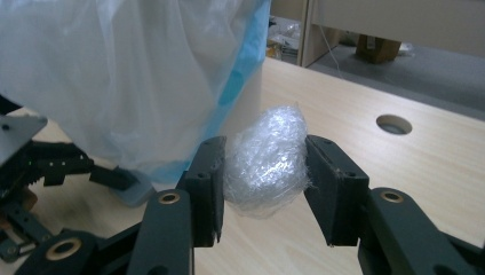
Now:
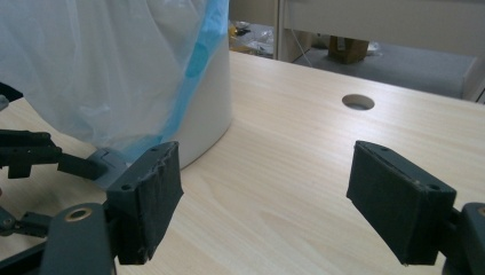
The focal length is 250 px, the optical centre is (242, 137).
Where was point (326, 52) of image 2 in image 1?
[354, 49]
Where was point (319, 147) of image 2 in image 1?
hidden
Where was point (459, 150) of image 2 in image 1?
out of view
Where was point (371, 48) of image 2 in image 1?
[403, 48]
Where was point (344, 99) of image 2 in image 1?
[379, 120]
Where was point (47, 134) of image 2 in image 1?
[76, 148]
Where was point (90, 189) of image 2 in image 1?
[115, 202]
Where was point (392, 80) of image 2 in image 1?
[424, 85]
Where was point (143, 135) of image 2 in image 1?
[171, 160]
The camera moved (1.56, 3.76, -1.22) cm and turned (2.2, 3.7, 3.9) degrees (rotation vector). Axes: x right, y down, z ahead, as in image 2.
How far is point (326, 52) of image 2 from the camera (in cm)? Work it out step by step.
In image 1: (354, 49)
Lens distortion: small
Corrected for the turn = (354, 49) rotated by (-2.2, -3.7, -3.9) degrees = (328, 55)
Disparity in y = 55 - 52 = 3 px, too small to triangulate
Estimated depth: about 208.7 cm
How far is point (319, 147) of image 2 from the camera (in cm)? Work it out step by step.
In image 1: hidden, so can't triangulate
Estimated depth: about 32.7 cm
